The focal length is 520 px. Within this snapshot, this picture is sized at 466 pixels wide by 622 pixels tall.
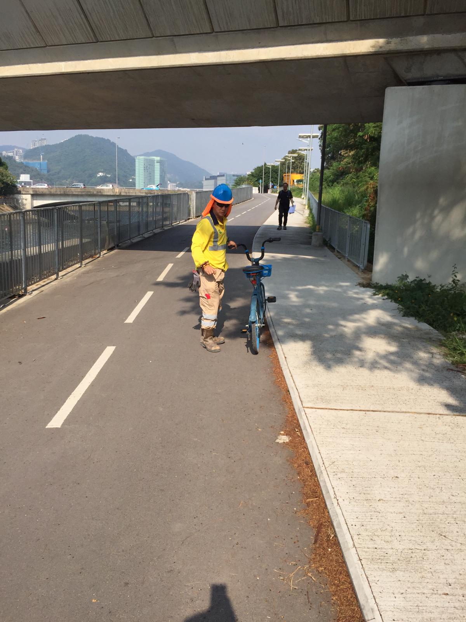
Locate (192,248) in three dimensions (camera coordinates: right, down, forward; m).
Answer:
(-0.54, -0.84, 7.01)

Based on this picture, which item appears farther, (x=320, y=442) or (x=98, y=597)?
(x=320, y=442)

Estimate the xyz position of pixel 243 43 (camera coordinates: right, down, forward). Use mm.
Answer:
(234, -6069, 11789)

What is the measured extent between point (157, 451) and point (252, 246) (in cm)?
1435

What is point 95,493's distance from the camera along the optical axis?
13.6ft

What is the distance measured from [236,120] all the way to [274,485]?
55.0 feet

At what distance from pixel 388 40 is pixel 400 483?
9.65m

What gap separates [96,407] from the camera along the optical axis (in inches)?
224

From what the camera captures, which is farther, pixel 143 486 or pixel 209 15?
pixel 209 15

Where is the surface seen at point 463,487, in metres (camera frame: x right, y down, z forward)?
(1.83, 1.40, 4.11)

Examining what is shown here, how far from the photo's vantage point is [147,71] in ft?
42.4

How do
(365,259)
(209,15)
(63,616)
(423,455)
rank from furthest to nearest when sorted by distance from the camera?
(365,259) > (209,15) > (423,455) > (63,616)

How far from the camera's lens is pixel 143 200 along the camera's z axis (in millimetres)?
22297

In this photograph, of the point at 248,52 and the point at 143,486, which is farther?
the point at 248,52

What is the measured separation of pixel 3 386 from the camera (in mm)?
6262

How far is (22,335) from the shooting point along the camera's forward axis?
8.31m

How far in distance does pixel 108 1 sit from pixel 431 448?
12.0m

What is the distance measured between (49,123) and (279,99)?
400 inches

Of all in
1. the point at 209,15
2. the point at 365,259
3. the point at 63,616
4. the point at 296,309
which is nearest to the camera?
the point at 63,616

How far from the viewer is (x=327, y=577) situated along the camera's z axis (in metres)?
3.30

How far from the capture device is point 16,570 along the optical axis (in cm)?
332

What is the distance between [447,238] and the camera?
1081 centimetres

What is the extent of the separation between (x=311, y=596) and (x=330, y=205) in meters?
28.3
